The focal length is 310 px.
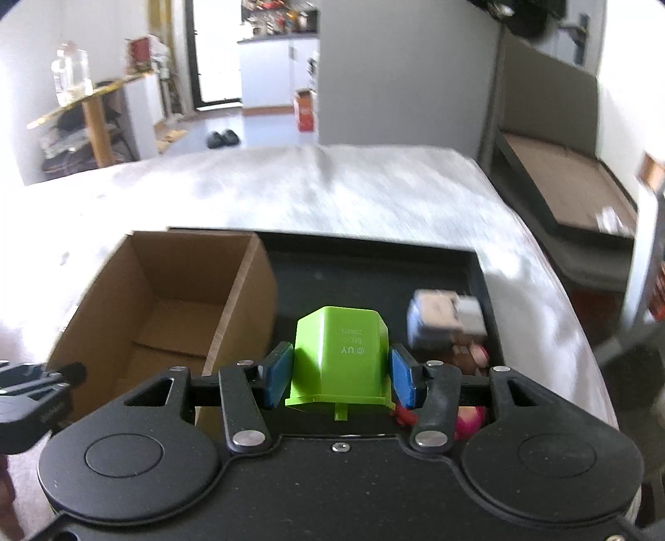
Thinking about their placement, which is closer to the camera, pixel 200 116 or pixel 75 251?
pixel 75 251

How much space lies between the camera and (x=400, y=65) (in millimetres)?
1211

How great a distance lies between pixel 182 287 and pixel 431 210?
0.365 meters

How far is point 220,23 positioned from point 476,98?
2509 millimetres

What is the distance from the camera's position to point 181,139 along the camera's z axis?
2044 millimetres

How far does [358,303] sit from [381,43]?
137.6 centimetres

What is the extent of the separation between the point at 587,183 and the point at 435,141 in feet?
3.413

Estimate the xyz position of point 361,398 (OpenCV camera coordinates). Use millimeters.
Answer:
(8, 47, 109)

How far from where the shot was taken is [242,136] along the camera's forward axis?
2.006 meters

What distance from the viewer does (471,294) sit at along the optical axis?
1.078 feet

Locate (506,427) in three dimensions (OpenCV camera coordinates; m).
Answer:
(0.037, 0.034, 0.055)

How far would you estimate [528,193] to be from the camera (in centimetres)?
51.0

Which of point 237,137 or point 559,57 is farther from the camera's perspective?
point 237,137

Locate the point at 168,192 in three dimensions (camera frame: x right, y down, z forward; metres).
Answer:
(-0.338, -0.157, 0.525)

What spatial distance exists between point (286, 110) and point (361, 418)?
2.664 meters

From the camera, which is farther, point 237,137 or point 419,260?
point 237,137

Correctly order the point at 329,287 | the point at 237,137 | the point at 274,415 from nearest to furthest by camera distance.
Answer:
the point at 274,415 < the point at 329,287 < the point at 237,137

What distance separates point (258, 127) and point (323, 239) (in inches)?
85.37

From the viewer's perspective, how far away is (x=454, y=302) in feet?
0.900

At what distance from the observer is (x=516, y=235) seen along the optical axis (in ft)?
1.325

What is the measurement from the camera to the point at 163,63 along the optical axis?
2.072m

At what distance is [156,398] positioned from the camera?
7.1cm

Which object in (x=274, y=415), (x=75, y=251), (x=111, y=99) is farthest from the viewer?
(x=111, y=99)
